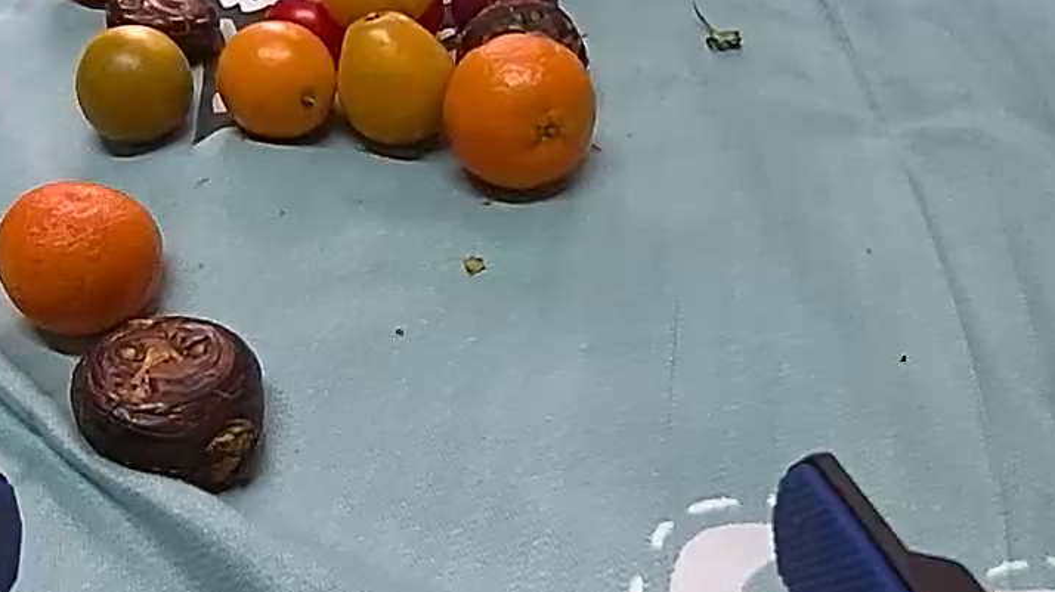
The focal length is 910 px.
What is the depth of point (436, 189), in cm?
27.0
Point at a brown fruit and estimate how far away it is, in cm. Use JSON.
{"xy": [167, 402], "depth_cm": 18.5}
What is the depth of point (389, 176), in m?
0.276
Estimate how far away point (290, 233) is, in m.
0.256
